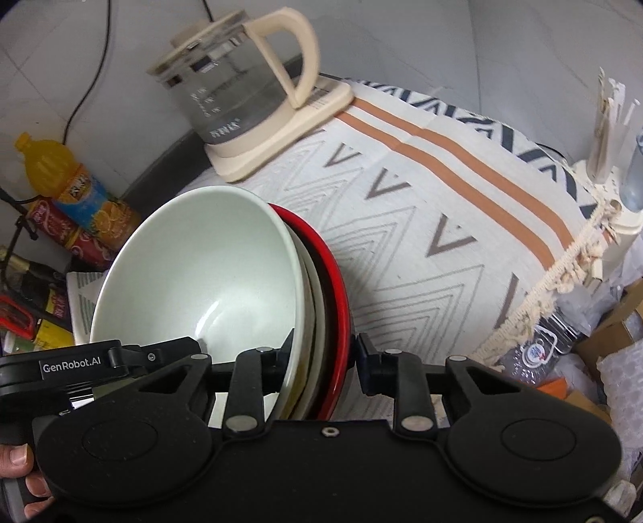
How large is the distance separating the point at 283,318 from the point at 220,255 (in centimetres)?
5.5

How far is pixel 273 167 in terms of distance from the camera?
14.57 inches

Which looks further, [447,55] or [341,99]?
[447,55]

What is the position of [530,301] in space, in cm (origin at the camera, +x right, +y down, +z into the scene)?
(16.0, 2.8, 20.1)

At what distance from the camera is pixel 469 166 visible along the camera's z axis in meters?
0.264

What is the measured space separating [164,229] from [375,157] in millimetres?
237

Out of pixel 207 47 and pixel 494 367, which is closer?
pixel 494 367

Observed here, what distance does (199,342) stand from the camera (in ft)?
0.600

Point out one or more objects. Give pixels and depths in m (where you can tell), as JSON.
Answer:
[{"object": "pale green bowl", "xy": [200, 274], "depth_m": 0.181}, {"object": "red plate", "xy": [340, 304], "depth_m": 0.120}, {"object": "juice bottle", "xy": [68, 181]}, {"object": "beige plate", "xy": [311, 314], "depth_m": 0.109}, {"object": "red can", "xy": [76, 237], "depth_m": 0.379}]

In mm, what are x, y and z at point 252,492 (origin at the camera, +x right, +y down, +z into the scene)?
(-13, 38, 38)

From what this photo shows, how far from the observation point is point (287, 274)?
0.161 metres

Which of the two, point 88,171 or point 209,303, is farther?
point 88,171

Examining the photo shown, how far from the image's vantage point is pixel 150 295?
0.170 metres

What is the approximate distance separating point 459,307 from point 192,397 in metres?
0.199

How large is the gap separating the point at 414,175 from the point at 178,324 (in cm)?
24.7

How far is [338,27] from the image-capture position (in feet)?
1.547

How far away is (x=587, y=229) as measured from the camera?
20.2cm

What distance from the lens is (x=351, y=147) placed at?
0.341m
